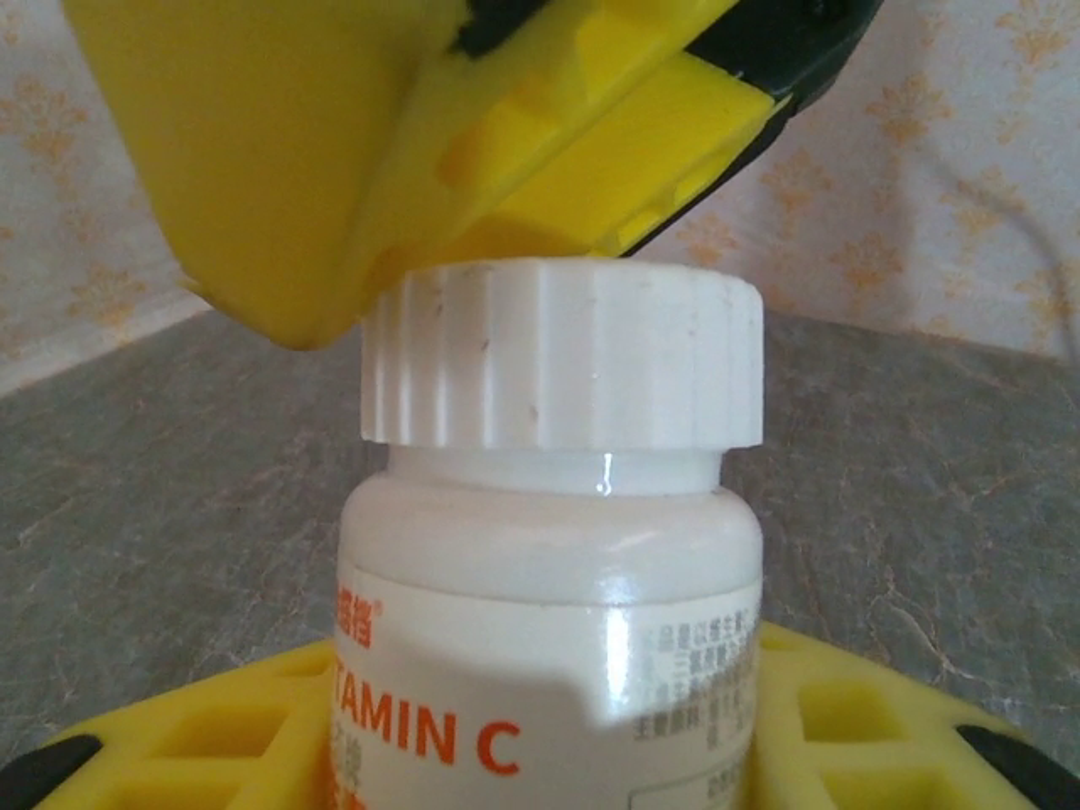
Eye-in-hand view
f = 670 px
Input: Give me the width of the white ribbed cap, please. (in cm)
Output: 1.5 cm
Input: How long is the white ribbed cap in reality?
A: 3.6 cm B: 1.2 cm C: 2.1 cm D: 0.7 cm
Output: A
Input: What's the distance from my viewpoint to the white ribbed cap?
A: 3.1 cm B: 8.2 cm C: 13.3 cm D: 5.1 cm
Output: D
